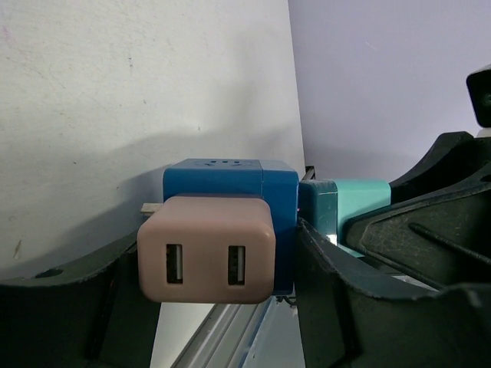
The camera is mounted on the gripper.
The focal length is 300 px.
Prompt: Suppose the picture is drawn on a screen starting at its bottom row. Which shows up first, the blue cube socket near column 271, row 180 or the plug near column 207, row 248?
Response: the plug

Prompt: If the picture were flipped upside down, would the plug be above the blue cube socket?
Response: yes

